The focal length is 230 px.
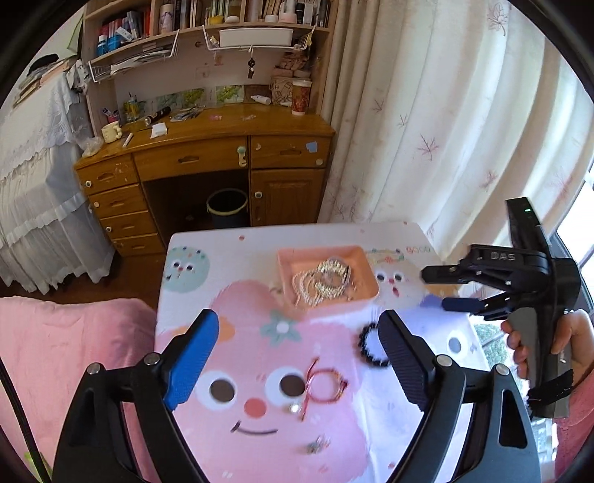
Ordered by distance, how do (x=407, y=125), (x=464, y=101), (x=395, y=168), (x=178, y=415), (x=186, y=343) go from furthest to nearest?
1. (x=395, y=168)
2. (x=407, y=125)
3. (x=464, y=101)
4. (x=178, y=415)
5. (x=186, y=343)

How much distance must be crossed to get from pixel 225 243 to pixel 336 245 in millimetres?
249

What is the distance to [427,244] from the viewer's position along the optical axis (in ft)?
1.82

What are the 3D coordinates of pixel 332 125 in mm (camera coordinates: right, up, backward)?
(156, 542, -860)

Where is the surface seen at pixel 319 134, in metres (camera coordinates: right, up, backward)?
(0.093, 0.469, -0.824)

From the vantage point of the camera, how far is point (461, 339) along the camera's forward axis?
1.242 ft

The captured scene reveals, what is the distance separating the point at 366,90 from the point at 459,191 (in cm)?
43.1

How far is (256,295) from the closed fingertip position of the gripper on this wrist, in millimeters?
300

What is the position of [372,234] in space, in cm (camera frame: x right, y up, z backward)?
(19.3, 4.5, -55.5)

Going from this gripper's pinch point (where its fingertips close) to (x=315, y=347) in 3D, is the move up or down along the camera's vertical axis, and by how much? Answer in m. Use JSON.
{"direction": "down", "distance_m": 0.127}

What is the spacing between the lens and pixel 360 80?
58.0 centimetres

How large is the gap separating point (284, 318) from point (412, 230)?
1.426ft

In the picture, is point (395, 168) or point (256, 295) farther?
point (395, 168)

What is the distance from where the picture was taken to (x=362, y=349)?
357mm

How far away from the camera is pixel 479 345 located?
368 mm

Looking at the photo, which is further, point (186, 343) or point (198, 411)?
point (198, 411)

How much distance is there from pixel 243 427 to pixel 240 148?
871 mm

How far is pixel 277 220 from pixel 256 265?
27.90 inches

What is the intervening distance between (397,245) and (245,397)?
480mm

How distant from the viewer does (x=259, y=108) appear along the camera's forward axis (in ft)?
3.20

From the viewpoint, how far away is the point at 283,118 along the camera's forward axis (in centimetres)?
88.7

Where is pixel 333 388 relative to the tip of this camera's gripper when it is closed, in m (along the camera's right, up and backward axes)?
(0.061, -0.185, -0.189)

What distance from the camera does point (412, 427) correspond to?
268 mm

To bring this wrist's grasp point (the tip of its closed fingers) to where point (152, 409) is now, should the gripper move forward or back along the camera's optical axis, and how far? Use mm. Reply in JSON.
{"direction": "back", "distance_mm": 82}

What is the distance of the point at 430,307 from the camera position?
1.412 ft

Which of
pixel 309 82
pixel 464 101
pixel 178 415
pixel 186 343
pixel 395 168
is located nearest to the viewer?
pixel 186 343

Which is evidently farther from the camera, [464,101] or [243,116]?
[243,116]
